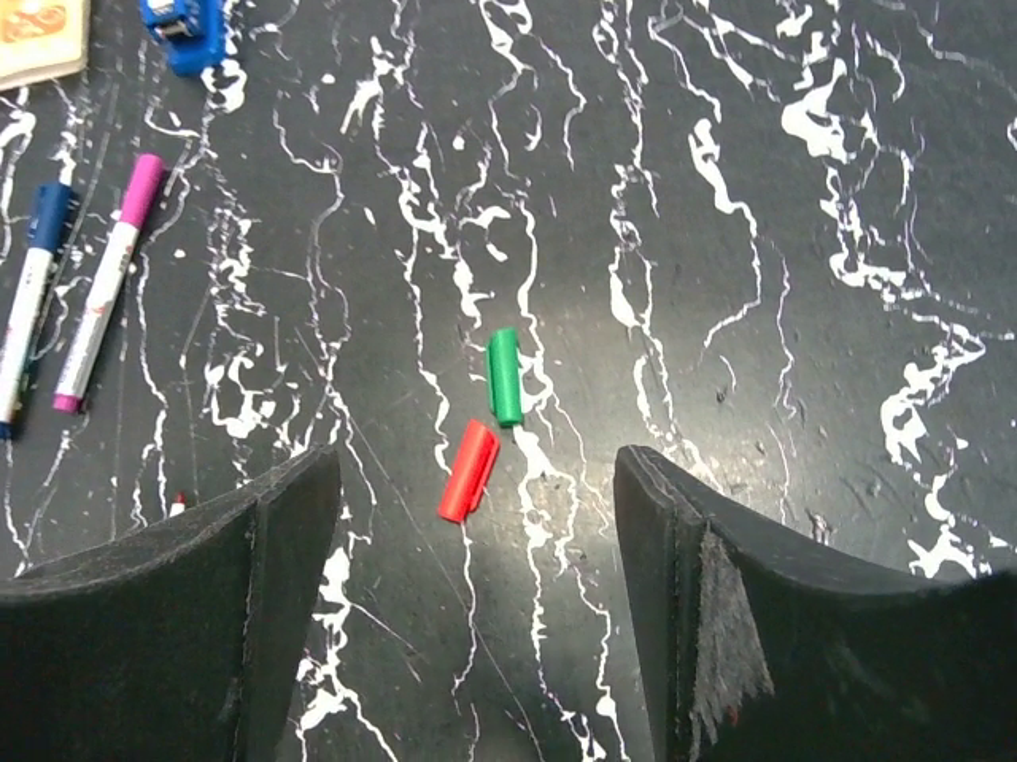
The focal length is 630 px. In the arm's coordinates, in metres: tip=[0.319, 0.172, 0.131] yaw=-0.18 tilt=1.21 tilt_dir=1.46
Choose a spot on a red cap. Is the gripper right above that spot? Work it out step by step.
Red cap: pixel (479, 448)
Going straight down, the gripper lands at: (533, 516)
Gap right in the image ~ -0.021 m
Gap up in the image ~ 0.027 m
Image right, in the arm's axes = (cos(yaw), sin(yaw)) = (cos(-0.18), sin(-0.18)) = (0.984, -0.179)
Image up, in the arm's axes = (-sin(yaw), cos(yaw)) = (0.179, 0.984)
Move = gap right * image right + gap up * image up = -0.021 * (0.984, -0.179) + 0.027 * (0.179, 0.984) = (-0.016, 0.030) m
Target = tip + move = (0.319, 0.172) + (-0.016, 0.030) = (0.303, 0.202) m
Distance to move = sqrt((-0.016)**2 + 0.030**2) = 0.034 m
Lined up (within 0.02 m)? 0.034 >= 0.02, so no
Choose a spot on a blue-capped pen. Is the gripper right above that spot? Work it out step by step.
Blue-capped pen: pixel (54, 194)
Going straight down, the gripper lands at: (533, 516)
Gap right in the image ~ -0.252 m
Gap up in the image ~ 0.172 m
Image right, in the arm's axes = (cos(yaw), sin(yaw)) = (cos(-0.18), sin(-0.18)) = (0.984, -0.179)
Image up, in the arm's axes = (-sin(yaw), cos(yaw)) = (0.179, 0.984)
Move = gap right * image right + gap up * image up = -0.252 * (0.984, -0.179) + 0.172 * (0.179, 0.984) = (-0.217, 0.214) m
Target = tip + move = (0.319, 0.172) + (-0.217, 0.214) = (0.102, 0.386) m
Distance to move = sqrt((-0.217)**2 + 0.214**2) = 0.305 m
Lined up (within 0.02 m)? 0.305 >= 0.02, so no
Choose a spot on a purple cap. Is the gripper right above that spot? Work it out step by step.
Purple cap: pixel (146, 175)
Going straight down, the gripper lands at: (533, 516)
Gap right in the image ~ -0.199 m
Gap up in the image ~ 0.178 m
Image right, in the arm's axes = (cos(yaw), sin(yaw)) = (cos(-0.18), sin(-0.18)) = (0.984, -0.179)
Image up, in the arm's axes = (-sin(yaw), cos(yaw)) = (0.179, 0.984)
Move = gap right * image right + gap up * image up = -0.199 * (0.984, -0.179) + 0.178 * (0.179, 0.984) = (-0.164, 0.211) m
Target = tip + move = (0.319, 0.172) + (-0.164, 0.211) = (0.155, 0.383) m
Distance to move = sqrt((-0.164)**2 + 0.211**2) = 0.267 m
Lined up (within 0.02 m)? 0.267 >= 0.02, so no
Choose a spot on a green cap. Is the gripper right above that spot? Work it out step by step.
Green cap: pixel (502, 348)
Going straight down, the gripper lands at: (533, 516)
Gap right in the image ~ -0.011 m
Gap up in the image ~ 0.070 m
Image right, in the arm's axes = (cos(yaw), sin(yaw)) = (cos(-0.18), sin(-0.18)) = (0.984, -0.179)
Image up, in the arm's axes = (-sin(yaw), cos(yaw)) = (0.179, 0.984)
Move = gap right * image right + gap up * image up = -0.011 * (0.984, -0.179) + 0.070 * (0.179, 0.984) = (0.002, 0.071) m
Target = tip + move = (0.319, 0.172) + (0.002, 0.071) = (0.321, 0.243) m
Distance to move = sqrt(0.002**2 + 0.071**2) = 0.071 m
Lined up (within 0.02 m)? 0.071 >= 0.02, so no
